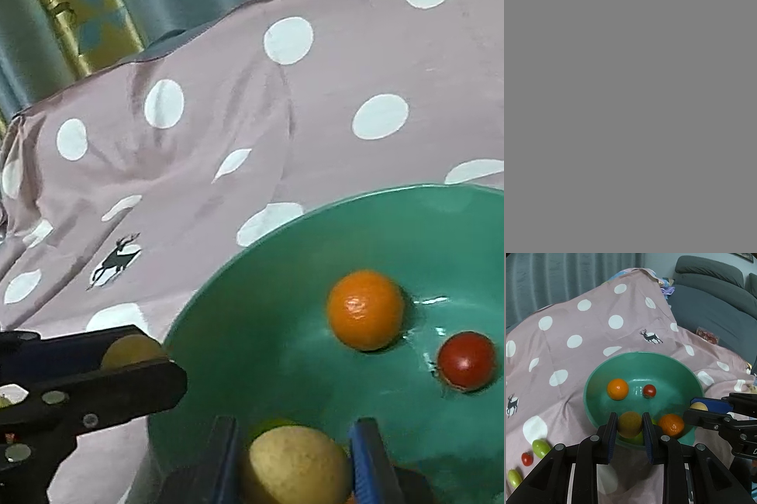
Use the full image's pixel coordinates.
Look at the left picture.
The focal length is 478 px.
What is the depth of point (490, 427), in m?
0.214
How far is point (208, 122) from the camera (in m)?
0.620
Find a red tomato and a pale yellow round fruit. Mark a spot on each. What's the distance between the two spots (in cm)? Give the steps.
Red tomato: at (467, 360), depth ≈ 22.3 cm
Pale yellow round fruit: at (296, 477), depth ≈ 10.2 cm
Difference across the image ≈ 8.4 cm
Depth difference = 22.3 - 10.2 = 12.1 cm
Straight-line distance = √(difference across the image² + depth difference²) = √(8.4² + 12.1²) = 14.7 cm
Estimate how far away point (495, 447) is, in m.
0.204
